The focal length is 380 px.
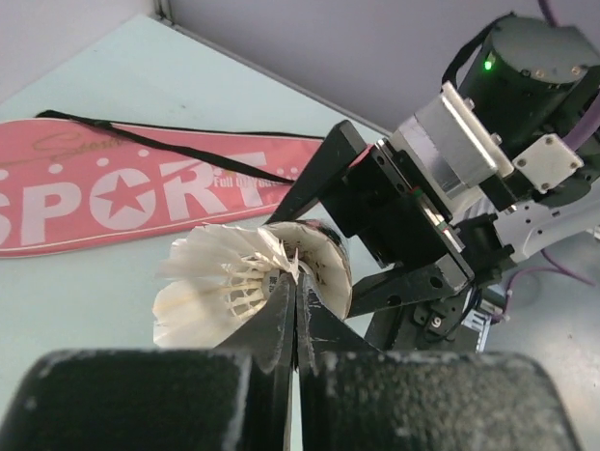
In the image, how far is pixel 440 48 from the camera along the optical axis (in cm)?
65.3

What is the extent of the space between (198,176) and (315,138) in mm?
228

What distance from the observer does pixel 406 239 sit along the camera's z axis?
0.743ft

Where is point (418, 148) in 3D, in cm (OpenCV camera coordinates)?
(5.2, -3.4, 16.7)

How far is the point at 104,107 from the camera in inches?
26.02

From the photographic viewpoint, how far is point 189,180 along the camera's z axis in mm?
595

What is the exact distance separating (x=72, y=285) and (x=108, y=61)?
0.455 m

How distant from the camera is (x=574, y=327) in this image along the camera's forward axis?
60.4 centimetres

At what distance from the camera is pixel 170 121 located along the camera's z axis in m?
0.671

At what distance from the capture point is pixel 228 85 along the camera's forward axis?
0.745m

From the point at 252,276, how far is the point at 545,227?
0.418 metres

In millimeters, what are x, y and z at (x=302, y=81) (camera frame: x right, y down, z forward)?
(5, -317, 835)

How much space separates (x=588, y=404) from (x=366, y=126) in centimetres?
58.7

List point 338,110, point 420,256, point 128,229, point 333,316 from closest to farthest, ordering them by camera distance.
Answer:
point 333,316, point 420,256, point 128,229, point 338,110

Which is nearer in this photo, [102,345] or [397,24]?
[102,345]

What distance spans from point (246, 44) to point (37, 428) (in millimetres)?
905

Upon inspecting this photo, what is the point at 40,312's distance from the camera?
1.568 feet

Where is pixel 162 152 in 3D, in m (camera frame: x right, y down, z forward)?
(-0.223, -0.119, 0.612)

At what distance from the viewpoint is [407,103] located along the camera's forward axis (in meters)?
0.758

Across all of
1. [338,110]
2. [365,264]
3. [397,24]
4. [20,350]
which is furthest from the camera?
[338,110]

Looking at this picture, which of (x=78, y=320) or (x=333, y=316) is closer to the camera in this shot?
(x=333, y=316)

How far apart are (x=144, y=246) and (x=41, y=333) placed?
0.163 meters

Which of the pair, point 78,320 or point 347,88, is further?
point 347,88
